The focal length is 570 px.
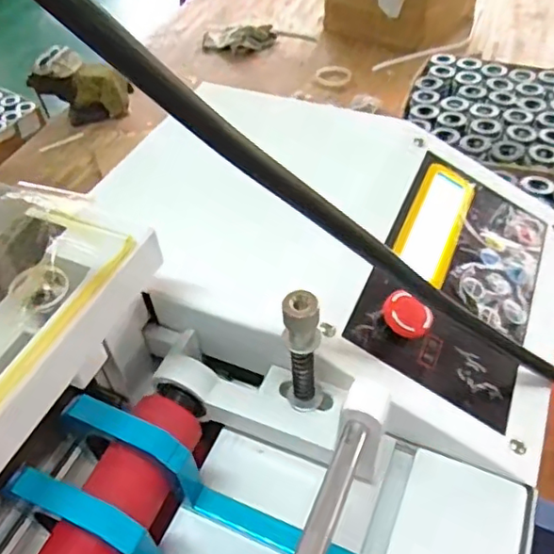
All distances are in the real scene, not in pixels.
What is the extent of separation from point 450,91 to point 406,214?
76.9 cm

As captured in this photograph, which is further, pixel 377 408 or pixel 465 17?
pixel 465 17

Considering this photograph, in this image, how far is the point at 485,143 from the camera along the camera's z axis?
2.869ft

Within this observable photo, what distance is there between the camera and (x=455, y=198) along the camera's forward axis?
1.108 feet

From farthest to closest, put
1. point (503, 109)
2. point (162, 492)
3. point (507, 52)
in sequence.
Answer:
1. point (507, 52)
2. point (503, 109)
3. point (162, 492)

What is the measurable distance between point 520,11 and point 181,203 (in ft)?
5.476

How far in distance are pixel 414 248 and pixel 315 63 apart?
4.232 ft

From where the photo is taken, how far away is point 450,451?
0.256 meters

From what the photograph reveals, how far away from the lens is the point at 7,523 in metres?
0.232

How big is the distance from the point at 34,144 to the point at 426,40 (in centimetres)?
98.4

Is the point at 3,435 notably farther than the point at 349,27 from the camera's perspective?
No

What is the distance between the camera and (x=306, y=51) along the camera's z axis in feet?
5.014

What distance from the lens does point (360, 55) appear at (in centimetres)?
155.1

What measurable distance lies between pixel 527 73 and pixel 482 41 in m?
0.543

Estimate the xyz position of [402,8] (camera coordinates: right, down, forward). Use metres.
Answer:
(0.318, -0.677, 1.442)

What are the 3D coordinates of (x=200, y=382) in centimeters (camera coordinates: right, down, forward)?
(-3.6, 4.9, 26.4)

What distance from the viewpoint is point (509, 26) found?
5.133 feet

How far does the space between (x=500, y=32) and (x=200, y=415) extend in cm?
159.5

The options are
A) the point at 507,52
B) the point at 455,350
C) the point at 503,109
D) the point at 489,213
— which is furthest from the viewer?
the point at 507,52

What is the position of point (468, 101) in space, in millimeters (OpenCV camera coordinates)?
(325, -298, 968)

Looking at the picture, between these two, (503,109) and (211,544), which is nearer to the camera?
(211,544)

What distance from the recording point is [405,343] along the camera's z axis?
26.9 centimetres

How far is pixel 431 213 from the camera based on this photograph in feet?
1.073
